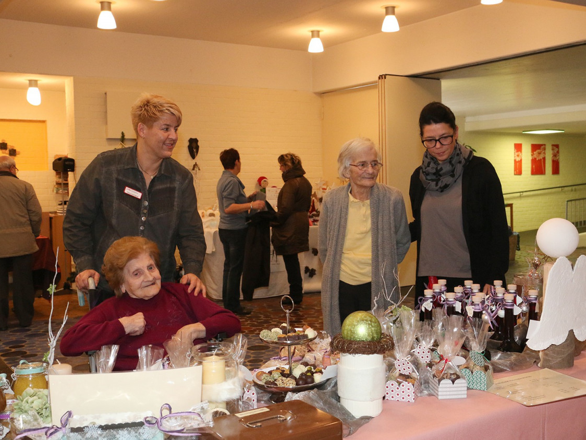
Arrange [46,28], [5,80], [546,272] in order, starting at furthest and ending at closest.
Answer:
[5,80]
[46,28]
[546,272]

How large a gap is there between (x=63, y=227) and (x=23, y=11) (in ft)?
16.2

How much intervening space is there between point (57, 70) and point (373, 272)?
5.67m

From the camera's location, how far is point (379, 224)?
10.1 feet

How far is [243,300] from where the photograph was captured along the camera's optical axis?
7.11 m

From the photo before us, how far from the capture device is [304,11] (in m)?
6.65

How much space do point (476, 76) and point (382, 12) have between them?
8.13 feet

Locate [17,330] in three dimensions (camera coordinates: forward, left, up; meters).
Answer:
(5.99, 2.66, -1.07)

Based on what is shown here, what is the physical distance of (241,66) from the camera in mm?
8408

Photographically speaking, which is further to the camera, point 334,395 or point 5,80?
point 5,80

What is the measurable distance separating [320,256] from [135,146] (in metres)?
1.21

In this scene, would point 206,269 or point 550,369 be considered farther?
point 206,269

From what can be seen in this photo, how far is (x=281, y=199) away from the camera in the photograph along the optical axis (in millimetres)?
6494

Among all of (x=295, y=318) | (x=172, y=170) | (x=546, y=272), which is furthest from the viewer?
(x=295, y=318)

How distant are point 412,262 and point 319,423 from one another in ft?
22.0

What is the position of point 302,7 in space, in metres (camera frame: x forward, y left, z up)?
(6.46, -0.10, 2.23)

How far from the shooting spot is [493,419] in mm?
1739

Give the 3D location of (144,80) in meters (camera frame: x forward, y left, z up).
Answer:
(7.81, 1.88, 1.76)

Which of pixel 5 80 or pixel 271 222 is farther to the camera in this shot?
pixel 5 80

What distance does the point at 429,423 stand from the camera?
1673 millimetres

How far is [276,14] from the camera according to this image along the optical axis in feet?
22.1

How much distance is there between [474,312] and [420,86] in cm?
590

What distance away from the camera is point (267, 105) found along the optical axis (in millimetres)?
8669
